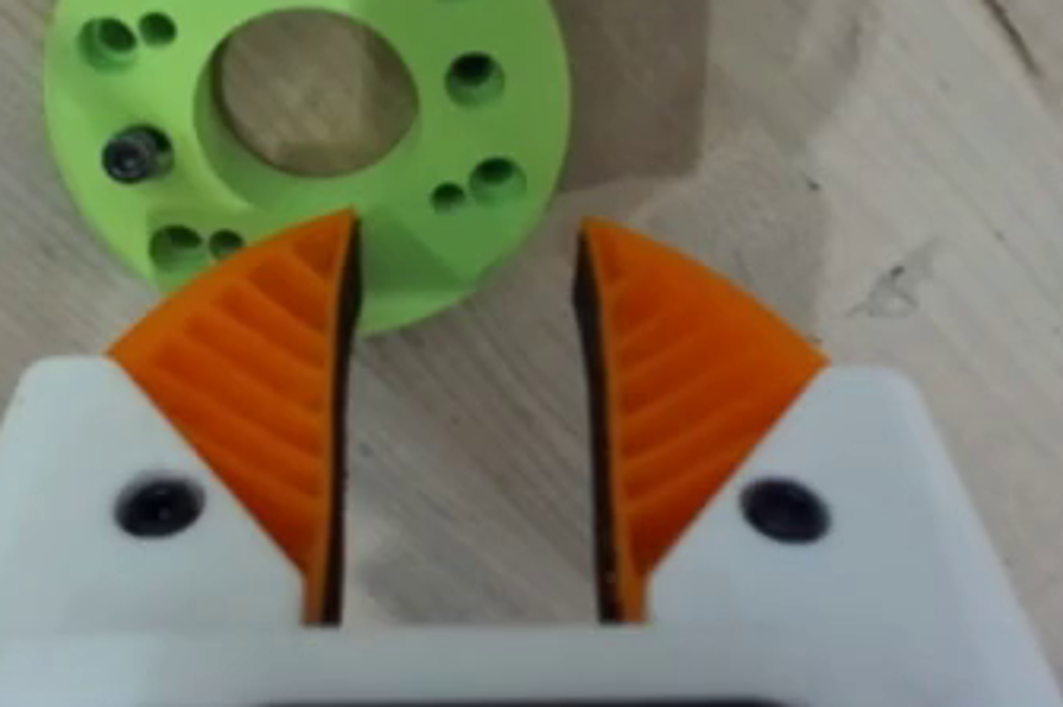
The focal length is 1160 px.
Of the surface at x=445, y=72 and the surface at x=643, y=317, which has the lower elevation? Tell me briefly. The one that's lower is the surface at x=445, y=72.
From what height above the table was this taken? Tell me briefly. The lens's height over the table is 19.4 centimeters.
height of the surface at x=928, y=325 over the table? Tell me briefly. Measured up from the table, the surface at x=928, y=325 is at 0.0 centimeters.
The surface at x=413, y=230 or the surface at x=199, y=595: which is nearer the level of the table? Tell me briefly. Of the surface at x=413, y=230 and the surface at x=199, y=595, the surface at x=413, y=230 is lower.
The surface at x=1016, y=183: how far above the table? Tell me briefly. Measured up from the table, the surface at x=1016, y=183 is at 0.0 centimeters.
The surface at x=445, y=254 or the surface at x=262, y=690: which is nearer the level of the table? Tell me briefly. Of the surface at x=445, y=254 and the surface at x=262, y=690, the surface at x=445, y=254 is lower.
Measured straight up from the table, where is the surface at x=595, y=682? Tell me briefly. Relative to the table, the height of the surface at x=595, y=682 is 14.3 centimeters.
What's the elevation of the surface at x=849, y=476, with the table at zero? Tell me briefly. The surface at x=849, y=476 is 12.3 centimeters above the table.
